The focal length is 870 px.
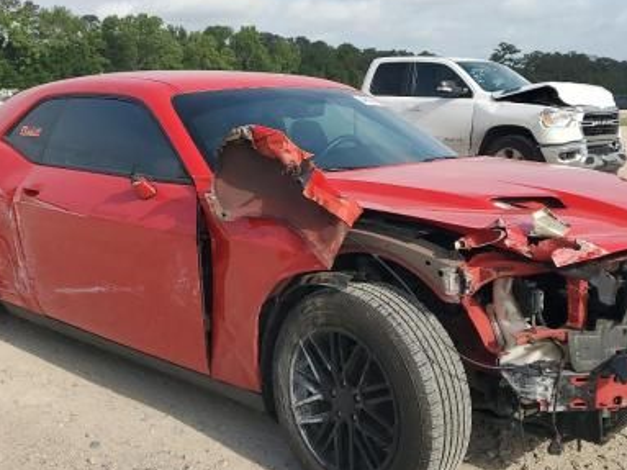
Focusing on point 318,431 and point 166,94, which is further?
point 166,94

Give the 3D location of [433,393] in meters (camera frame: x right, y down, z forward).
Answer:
(0.38, 0.51, 2.78)

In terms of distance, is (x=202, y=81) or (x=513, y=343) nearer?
(x=513, y=343)

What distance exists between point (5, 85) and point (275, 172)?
3223 inches

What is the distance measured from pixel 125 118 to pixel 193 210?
0.84 meters

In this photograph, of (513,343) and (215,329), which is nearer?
(513,343)

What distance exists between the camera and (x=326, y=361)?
3092mm

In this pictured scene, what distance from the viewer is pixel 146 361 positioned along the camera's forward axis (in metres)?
3.89

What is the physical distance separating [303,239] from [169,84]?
1.43 m

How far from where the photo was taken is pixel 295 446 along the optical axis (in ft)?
10.7

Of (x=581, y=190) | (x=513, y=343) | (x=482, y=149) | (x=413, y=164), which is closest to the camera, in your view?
(x=513, y=343)

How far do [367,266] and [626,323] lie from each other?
901 millimetres

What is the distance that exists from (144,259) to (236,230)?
0.56 m

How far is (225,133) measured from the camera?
378 centimetres

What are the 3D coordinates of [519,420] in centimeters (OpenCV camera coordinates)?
(68, 61, 287)

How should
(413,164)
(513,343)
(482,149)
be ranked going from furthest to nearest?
(482,149), (413,164), (513,343)

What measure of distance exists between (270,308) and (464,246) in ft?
2.81

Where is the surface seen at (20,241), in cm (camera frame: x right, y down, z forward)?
(-151, 3, 452)

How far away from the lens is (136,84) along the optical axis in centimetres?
419

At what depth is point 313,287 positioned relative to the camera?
3.15 m

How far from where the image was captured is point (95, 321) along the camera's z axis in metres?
4.10

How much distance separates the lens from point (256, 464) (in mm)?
3453

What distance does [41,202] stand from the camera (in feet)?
14.1
